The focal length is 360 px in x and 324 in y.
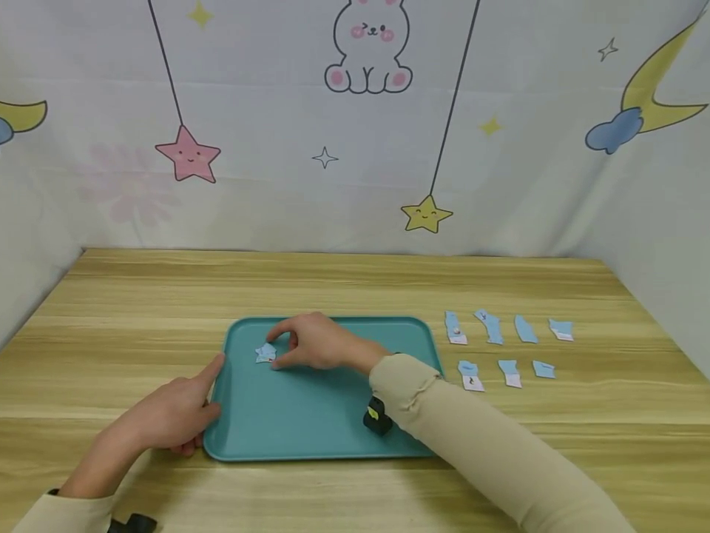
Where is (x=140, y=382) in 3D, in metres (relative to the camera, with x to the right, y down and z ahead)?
(-0.283, 0.170, 0.459)

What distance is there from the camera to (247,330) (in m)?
0.532

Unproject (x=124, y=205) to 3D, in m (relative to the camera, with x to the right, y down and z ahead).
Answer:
(-0.407, -0.119, 0.611)

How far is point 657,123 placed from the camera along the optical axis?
589 mm

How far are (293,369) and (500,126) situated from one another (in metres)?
0.482

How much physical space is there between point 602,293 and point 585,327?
0.334ft

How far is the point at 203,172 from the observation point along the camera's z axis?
1.892 feet

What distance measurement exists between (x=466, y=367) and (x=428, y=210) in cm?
29.6

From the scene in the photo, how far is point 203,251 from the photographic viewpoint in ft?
2.238

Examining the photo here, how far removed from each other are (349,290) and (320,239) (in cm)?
13.6

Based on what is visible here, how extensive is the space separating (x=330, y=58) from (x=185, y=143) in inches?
10.23

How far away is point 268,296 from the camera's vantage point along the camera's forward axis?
596mm

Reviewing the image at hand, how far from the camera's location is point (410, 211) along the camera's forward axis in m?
0.654

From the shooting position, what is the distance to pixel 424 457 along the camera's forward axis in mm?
419

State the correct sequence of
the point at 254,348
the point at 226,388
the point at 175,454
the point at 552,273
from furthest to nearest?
the point at 552,273, the point at 254,348, the point at 226,388, the point at 175,454

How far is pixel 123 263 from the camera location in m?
0.629

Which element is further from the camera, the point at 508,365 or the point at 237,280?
the point at 237,280

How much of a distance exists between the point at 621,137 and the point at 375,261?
0.435 meters

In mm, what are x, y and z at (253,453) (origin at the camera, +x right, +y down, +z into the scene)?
(-115, 234, 402)

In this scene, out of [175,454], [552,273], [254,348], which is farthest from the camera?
[552,273]

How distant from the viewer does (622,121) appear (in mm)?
561

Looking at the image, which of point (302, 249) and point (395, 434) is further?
point (302, 249)

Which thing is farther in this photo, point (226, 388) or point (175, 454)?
point (226, 388)
